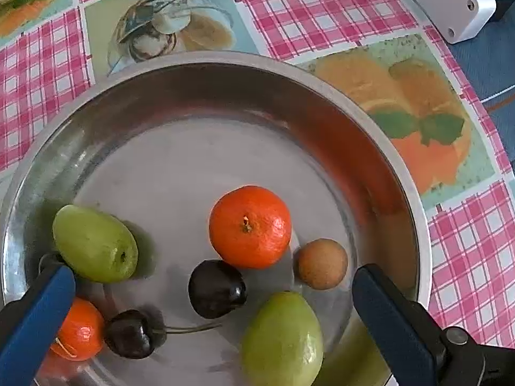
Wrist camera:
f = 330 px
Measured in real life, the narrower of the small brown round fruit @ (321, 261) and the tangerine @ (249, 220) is the small brown round fruit.
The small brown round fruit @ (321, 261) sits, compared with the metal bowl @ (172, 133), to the right in the photo.
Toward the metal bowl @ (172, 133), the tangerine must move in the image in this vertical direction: up.
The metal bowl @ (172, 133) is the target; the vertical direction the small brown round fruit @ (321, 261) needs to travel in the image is up.
